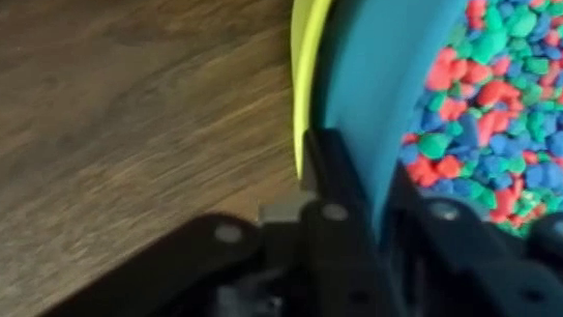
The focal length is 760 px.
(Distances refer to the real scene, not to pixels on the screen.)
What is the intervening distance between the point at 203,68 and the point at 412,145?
6.7 centimetres

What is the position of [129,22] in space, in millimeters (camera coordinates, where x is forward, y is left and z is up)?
(216, 44, 40)

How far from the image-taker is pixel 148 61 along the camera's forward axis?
8.84 inches

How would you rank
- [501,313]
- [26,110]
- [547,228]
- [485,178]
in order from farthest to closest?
[485,178]
[26,110]
[547,228]
[501,313]

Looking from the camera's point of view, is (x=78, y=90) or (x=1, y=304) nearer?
(x=78, y=90)

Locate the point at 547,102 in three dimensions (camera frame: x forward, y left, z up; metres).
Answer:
(0.240, -0.081, 0.018)

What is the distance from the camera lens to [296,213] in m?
0.137

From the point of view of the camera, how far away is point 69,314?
0.100m

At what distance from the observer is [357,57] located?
0.161 m

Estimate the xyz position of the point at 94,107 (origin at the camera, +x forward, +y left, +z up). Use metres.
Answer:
(0.224, 0.056, 0.015)

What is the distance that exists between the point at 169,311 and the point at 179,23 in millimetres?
135

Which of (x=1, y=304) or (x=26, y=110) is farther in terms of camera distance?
(x=1, y=304)

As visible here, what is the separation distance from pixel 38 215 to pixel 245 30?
0.283 ft

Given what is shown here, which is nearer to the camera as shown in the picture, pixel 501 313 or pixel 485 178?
pixel 501 313

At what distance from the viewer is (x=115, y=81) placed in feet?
0.731

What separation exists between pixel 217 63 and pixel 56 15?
0.173 ft

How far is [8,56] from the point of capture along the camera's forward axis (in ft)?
0.676

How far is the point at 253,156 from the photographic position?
0.256m

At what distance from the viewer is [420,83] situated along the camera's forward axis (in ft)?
0.446

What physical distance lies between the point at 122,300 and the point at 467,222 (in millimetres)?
59

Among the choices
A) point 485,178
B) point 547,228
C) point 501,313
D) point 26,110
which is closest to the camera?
point 501,313

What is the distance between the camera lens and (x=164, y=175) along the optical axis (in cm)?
24.5
